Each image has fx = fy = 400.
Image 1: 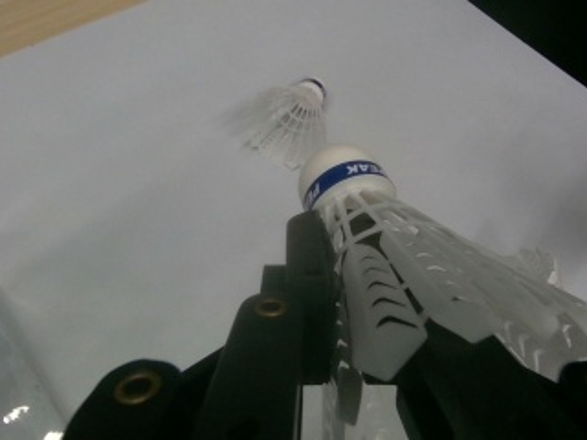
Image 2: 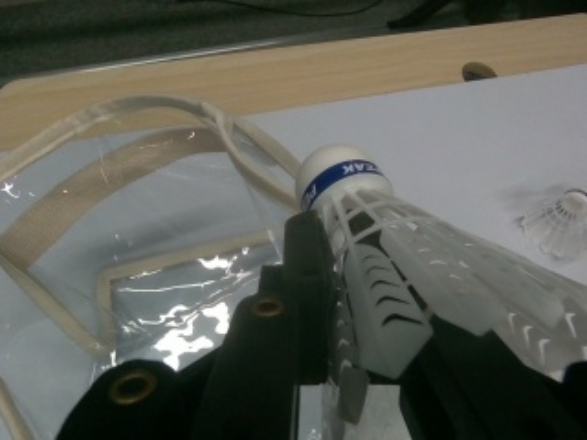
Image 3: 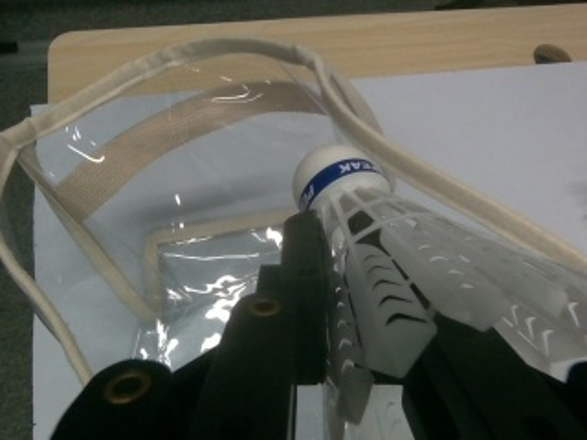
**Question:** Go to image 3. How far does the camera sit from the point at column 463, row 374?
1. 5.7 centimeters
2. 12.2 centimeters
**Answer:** 1

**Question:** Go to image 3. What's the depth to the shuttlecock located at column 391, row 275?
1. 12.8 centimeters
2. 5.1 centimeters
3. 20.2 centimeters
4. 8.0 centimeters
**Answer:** 4

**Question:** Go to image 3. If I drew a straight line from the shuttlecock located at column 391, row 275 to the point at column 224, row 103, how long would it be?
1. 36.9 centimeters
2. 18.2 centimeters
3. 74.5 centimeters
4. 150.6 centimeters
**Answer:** 2

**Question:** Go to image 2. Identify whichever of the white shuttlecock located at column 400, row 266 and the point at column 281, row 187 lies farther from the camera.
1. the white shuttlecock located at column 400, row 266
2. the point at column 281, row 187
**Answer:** 2

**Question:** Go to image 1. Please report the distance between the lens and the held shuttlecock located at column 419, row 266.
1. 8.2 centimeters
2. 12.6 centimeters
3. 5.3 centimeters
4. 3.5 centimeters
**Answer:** 1

